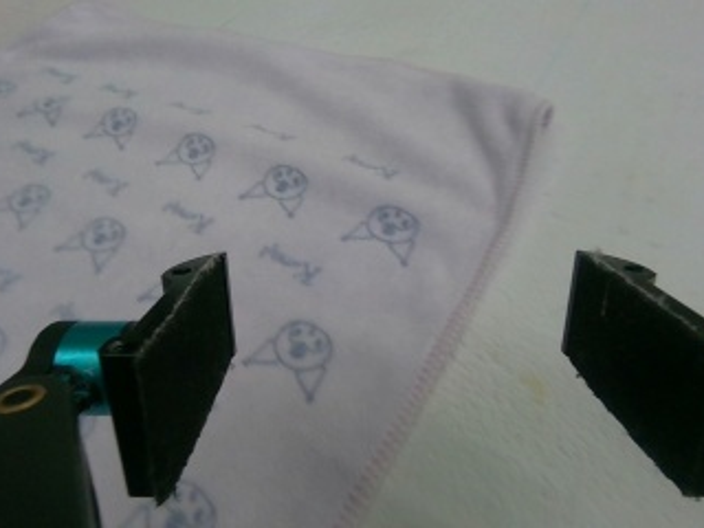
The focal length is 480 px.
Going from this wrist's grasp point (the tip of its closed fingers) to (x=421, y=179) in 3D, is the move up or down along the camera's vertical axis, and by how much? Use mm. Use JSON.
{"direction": "up", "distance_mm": 43}

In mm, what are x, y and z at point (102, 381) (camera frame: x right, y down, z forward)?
(-38, 18, 71)

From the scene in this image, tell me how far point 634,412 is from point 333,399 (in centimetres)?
8.9

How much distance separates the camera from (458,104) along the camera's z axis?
9.29 inches

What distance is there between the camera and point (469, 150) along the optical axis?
0.704ft

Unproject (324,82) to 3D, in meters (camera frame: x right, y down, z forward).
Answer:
(-0.015, -0.099, 0.260)

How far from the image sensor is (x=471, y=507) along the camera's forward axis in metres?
0.129

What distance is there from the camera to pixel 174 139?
0.798 ft

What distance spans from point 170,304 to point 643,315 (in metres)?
0.080

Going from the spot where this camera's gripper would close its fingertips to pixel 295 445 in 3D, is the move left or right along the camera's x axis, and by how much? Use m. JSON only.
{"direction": "left", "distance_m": 0.025}

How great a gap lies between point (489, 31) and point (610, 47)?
6.4 cm

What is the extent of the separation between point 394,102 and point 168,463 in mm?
209

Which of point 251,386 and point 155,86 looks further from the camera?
point 155,86

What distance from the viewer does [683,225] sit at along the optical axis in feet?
0.584

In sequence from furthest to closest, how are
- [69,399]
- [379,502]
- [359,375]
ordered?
[359,375], [379,502], [69,399]

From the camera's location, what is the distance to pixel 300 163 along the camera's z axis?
221mm

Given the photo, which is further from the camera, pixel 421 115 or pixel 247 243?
pixel 421 115

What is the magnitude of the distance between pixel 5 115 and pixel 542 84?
30.0 cm

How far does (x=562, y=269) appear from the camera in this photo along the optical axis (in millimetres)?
172

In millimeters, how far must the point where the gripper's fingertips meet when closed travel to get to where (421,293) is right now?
61

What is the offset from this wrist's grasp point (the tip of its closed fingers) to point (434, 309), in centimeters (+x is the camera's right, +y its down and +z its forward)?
(2.0, 0.9, 5.5)

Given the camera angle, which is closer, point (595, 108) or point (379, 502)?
point (379, 502)

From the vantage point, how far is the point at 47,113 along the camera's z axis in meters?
0.272

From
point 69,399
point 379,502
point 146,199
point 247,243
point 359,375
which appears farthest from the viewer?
point 146,199

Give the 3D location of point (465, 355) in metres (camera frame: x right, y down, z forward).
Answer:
(0.037, 0.030, 0.156)

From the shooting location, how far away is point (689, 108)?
0.712 feet

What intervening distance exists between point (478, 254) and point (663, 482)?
0.291 ft
